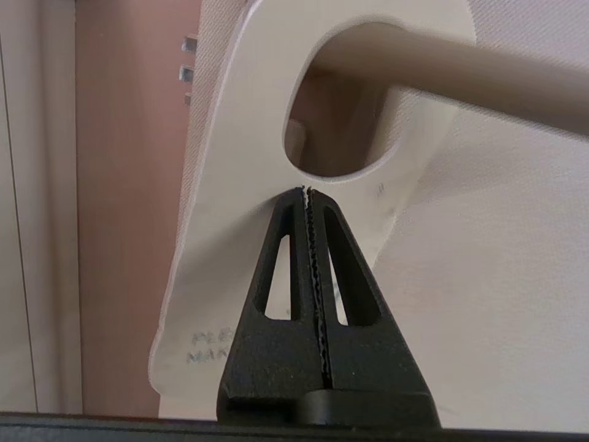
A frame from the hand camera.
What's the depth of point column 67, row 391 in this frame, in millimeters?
~705 millimeters

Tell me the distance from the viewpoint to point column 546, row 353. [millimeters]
~208 millimeters

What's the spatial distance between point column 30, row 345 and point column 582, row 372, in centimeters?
~70.2 centimeters

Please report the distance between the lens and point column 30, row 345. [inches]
~23.7 inches

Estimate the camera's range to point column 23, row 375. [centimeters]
~60.7 centimeters

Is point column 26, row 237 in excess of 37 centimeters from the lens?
Yep

